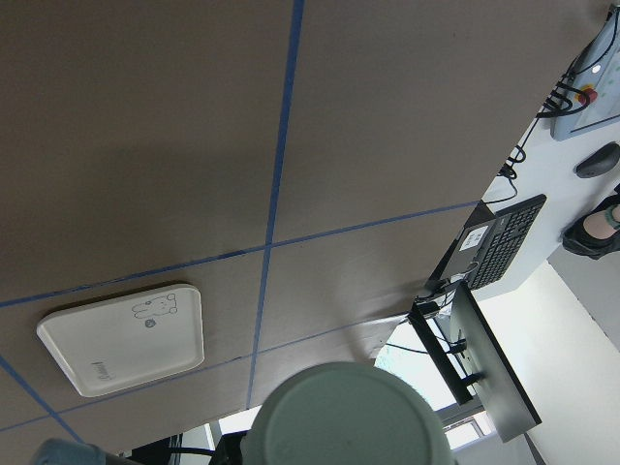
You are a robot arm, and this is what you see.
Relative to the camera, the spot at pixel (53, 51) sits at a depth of 35 centimetres.
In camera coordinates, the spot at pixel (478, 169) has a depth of 72 centimetres.
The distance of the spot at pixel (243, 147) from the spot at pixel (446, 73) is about 25 centimetres.
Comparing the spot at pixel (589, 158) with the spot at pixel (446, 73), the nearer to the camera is the spot at pixel (446, 73).
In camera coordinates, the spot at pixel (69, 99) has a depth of 39 centimetres.
